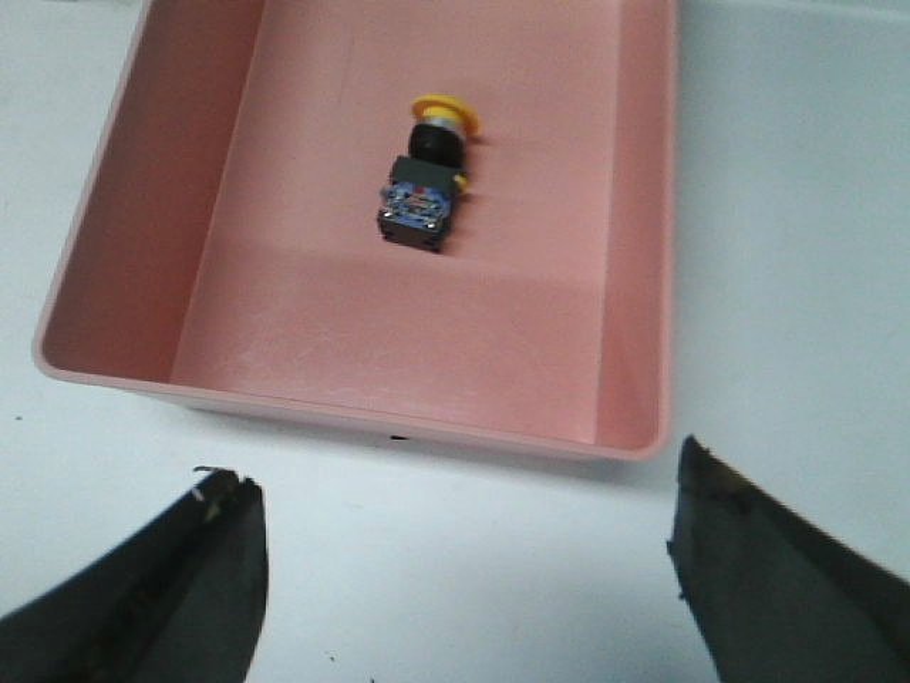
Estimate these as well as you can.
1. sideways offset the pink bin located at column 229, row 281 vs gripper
Roughly 12.4 cm to the left for the pink bin located at column 229, row 281.
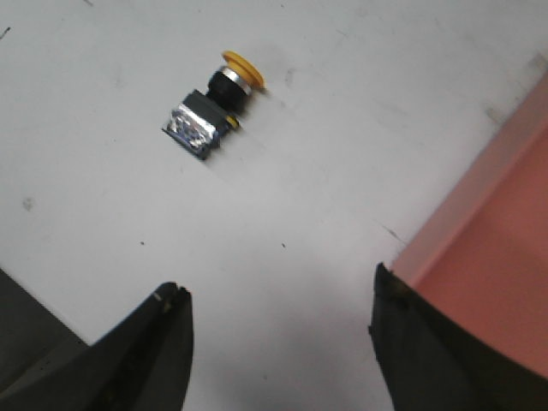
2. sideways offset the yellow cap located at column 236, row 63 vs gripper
Roughly 2.9 cm to the left for the yellow cap located at column 236, row 63.
